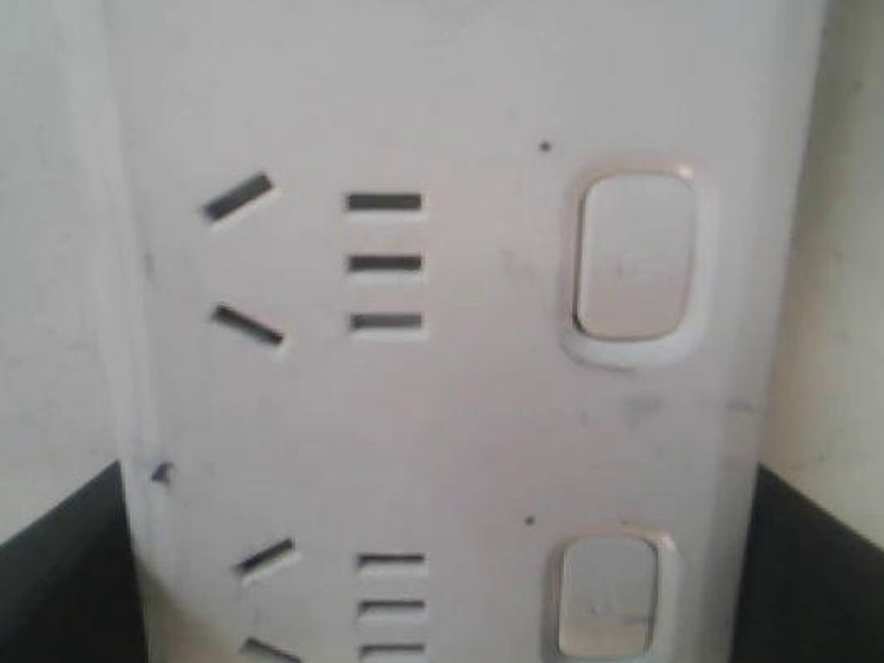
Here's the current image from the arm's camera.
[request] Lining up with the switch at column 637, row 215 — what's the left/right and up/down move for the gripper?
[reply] Right 0.6 inches and up 2.1 inches
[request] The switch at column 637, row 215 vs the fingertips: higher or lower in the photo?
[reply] Higher
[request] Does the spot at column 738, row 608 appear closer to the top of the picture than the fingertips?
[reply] No
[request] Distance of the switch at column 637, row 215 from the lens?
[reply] Roughly 2.5 inches
